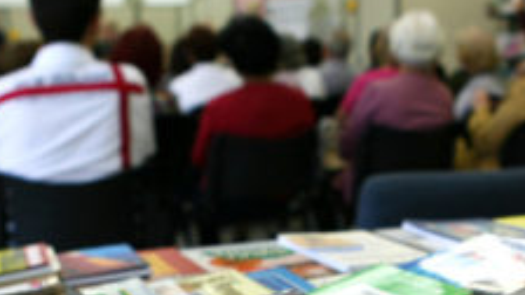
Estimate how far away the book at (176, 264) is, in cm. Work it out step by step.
Edge pixels: (139, 252), (206, 271)
Physical size ≈ 12.9 cm
Size in pixels = √((206 − 139)² + (271 − 252)²) = 70 px
Focal length ≈ 760 px
Distance from the camera = focal length × physical size / size in pixels = 760 × 12.9 / 70 = 140.1 cm
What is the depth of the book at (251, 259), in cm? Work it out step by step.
Edge pixels: (185, 254), (327, 267)
Physical size ≈ 26.7 cm
Size in pixels = √((327 − 185)² + (267 − 254)²) = 143 px
Distance from the camera = focal length × physical size / size in pixels = 760 × 26.7 / 143 = 141.9 cm
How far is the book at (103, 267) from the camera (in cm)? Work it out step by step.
Edge pixels: (60, 273), (145, 261)
Physical size ≈ 14.4 cm
Size in pixels = √((145 − 60)² + (273 − 261)²) = 86 px
Distance from the camera = focal length × physical size / size in pixels = 760 × 14.4 / 86 = 127.3 cm
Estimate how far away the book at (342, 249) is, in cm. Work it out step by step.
Edge pixels: (276, 239), (425, 254)
Physical size ≈ 27.1 cm
Size in pixels = √((425 − 276)² + (254 − 239)²) = 150 px
Distance from the camera = focal length × physical size / size in pixels = 760 × 27.1 / 150 = 137.3 cm
